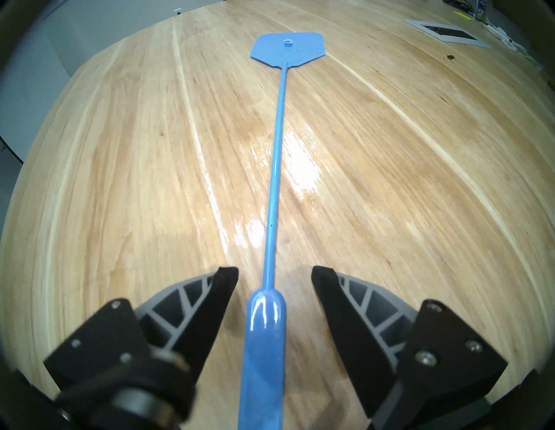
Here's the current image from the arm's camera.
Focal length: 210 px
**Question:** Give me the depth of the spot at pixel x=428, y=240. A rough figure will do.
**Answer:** about 0.13 metres

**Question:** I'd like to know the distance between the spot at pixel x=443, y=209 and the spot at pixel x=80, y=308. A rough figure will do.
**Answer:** about 0.28 metres

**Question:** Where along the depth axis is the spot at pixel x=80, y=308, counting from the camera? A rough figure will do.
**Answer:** about 0.13 metres

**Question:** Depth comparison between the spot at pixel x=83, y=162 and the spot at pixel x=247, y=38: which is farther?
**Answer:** the spot at pixel x=247, y=38

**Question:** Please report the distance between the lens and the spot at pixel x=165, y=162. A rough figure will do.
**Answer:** about 0.19 metres

